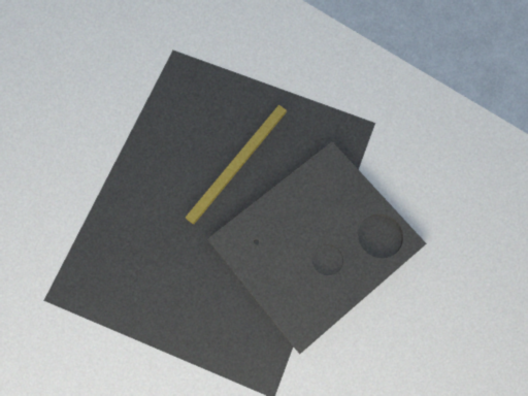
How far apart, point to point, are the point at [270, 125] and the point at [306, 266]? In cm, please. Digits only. 18.0
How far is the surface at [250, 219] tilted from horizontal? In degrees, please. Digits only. 0
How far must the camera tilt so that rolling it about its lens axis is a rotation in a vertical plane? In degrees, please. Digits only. 73
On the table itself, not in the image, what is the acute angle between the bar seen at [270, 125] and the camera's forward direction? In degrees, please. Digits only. 36
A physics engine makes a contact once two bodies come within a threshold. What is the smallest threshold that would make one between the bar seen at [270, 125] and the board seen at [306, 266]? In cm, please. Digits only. 2.6
